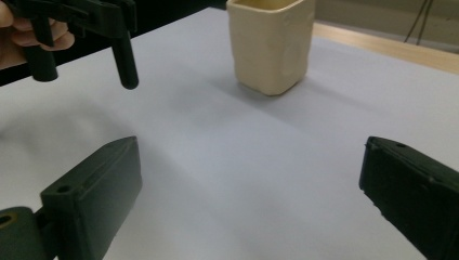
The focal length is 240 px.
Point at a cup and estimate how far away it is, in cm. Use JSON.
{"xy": [270, 23], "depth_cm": 23.5}
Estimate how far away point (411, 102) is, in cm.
26.8
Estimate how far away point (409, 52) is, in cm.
38.0
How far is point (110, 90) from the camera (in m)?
0.368
